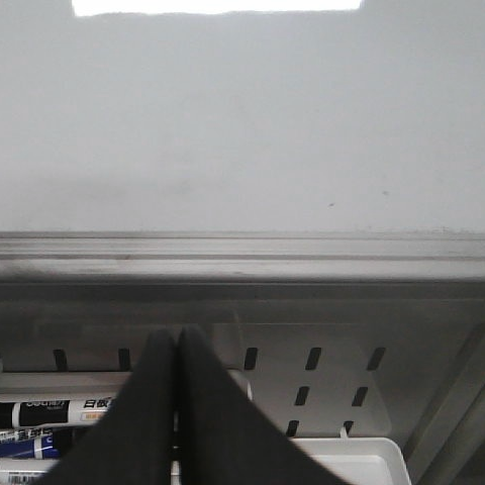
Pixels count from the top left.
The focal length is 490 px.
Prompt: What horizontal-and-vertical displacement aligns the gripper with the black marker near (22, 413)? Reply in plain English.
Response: Roughly 3.6 inches left and 5.3 inches down.

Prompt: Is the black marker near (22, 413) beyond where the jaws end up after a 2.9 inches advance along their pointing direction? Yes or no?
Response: yes

